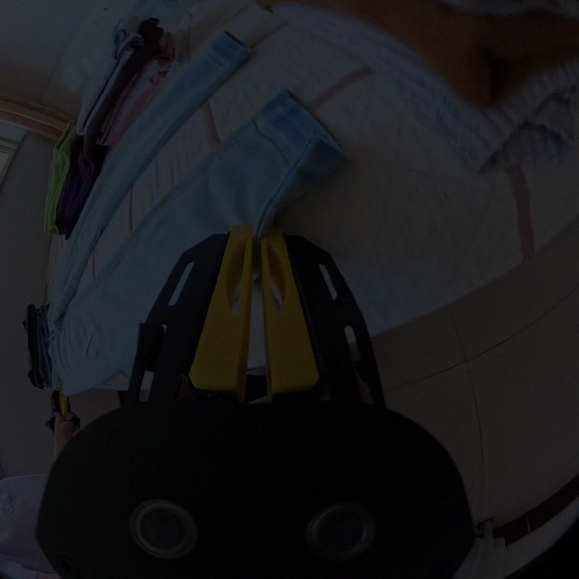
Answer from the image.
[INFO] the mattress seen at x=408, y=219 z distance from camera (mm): 129
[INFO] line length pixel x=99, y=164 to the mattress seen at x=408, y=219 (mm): 734
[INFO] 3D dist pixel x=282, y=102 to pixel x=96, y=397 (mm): 1895
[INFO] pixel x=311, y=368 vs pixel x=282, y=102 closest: pixel x=311, y=368
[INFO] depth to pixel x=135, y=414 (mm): 46
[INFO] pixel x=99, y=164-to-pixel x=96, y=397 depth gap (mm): 725
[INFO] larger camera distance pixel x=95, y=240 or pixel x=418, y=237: pixel x=95, y=240
